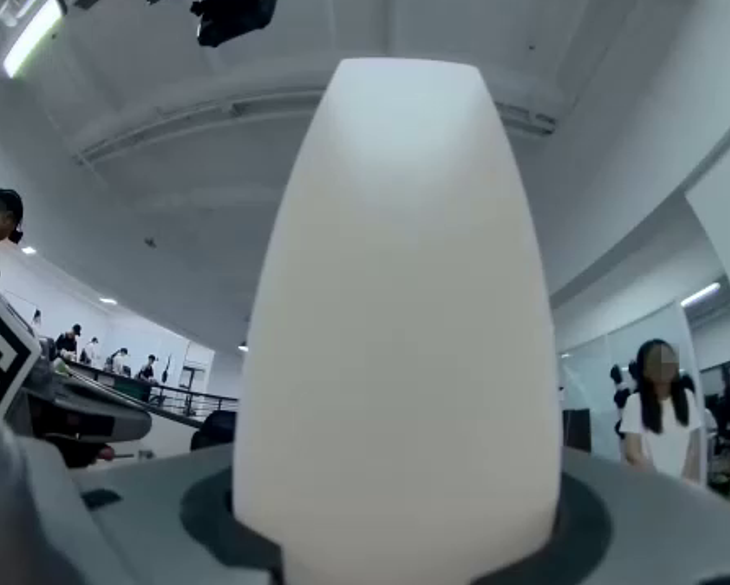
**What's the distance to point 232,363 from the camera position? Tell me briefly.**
Its depth is about 21.5 feet.

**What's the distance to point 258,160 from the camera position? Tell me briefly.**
Its depth is about 8.4 feet.

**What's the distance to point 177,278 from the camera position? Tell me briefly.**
Its depth is about 14.6 feet.

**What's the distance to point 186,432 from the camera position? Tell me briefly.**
Its depth is about 4.2 feet.

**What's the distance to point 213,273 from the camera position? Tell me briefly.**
Its depth is about 16.2 feet.

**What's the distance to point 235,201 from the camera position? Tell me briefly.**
Its depth is about 10.4 feet.

